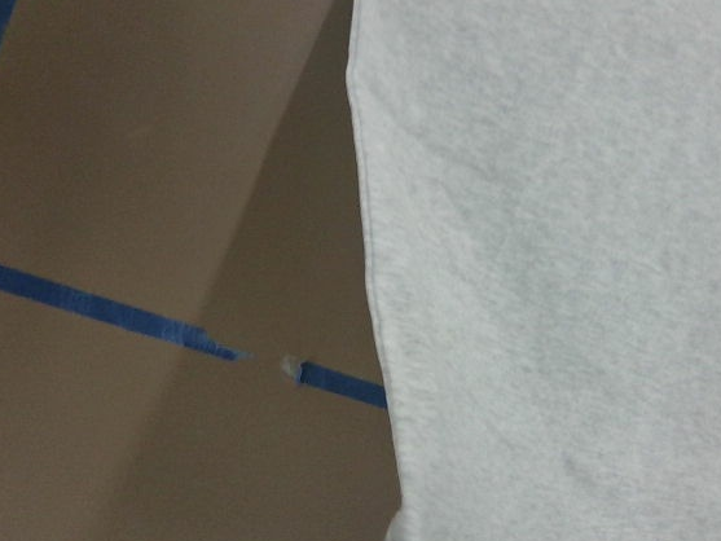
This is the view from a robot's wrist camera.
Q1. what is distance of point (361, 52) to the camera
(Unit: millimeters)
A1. 267 millimetres

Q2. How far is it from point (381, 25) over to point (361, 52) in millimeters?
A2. 15 millimetres

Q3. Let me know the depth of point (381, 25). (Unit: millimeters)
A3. 268 millimetres

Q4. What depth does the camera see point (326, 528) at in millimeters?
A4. 286 millimetres

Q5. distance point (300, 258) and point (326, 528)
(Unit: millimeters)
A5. 130 millimetres

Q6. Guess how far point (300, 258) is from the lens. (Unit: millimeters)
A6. 279 millimetres

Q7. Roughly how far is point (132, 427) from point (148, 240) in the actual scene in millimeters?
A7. 83 millimetres

